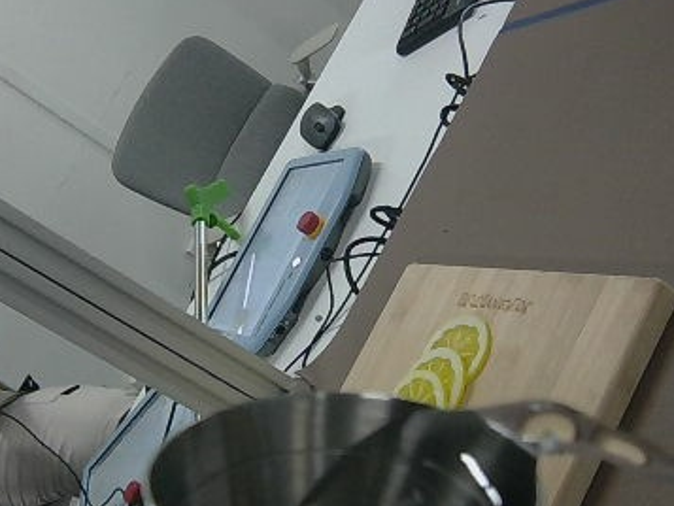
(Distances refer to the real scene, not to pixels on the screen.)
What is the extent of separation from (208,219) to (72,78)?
4.718 feet

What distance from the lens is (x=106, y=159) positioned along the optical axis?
258.6cm

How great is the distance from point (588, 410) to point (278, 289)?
2.138 feet

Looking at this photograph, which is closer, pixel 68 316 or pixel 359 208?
pixel 68 316

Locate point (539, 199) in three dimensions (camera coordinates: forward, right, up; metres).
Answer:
(0.624, 0.139, 0.037)

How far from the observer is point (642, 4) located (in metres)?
0.659

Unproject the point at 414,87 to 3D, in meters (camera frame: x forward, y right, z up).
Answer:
(1.166, 0.099, 0.215)

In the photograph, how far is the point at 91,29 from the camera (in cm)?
257.4

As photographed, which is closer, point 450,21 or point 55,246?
point 55,246

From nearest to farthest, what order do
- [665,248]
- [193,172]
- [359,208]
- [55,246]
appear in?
[665,248] < [55,246] < [359,208] < [193,172]

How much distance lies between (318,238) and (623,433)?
649 mm

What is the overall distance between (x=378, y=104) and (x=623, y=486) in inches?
34.00

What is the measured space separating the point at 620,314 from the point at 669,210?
80 mm

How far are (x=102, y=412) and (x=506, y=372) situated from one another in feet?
3.373

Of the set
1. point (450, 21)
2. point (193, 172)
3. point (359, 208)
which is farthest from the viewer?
point (193, 172)

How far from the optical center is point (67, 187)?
99.37 inches

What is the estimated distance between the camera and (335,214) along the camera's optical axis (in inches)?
42.24

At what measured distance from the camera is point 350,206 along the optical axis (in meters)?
1.088

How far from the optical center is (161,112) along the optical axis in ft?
6.744

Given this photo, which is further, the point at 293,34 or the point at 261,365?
the point at 293,34

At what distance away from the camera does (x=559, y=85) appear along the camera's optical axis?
0.683 metres

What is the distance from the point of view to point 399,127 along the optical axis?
1.133 meters

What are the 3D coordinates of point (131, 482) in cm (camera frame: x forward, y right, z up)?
(105.4, -25.3, -28.3)
